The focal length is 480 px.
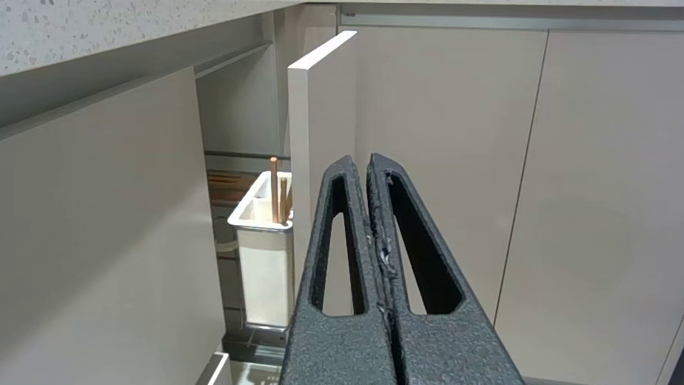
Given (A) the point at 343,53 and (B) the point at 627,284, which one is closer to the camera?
(A) the point at 343,53

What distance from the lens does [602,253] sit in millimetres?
834

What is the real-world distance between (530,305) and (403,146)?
15.28 inches

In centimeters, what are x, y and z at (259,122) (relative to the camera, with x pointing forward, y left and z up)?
(78.4, 13.7, 11.3)

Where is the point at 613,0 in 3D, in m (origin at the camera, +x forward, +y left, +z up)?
(0.664, -0.363, 0.258)

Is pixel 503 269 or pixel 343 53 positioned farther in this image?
pixel 503 269

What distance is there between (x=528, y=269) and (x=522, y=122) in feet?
0.899

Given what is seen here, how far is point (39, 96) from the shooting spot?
1.025ft

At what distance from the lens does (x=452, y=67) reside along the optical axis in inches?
29.86

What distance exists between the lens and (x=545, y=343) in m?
0.932

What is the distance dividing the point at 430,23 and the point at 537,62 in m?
0.169

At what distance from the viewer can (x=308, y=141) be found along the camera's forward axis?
1.515 feet

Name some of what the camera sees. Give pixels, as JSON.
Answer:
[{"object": "white caddy", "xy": [262, 259]}, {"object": "rack panel", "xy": [322, 155]}]

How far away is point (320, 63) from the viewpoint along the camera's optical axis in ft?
1.595

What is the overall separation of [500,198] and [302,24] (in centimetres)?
43.4

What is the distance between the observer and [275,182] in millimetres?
666

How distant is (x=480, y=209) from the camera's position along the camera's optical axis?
0.845m
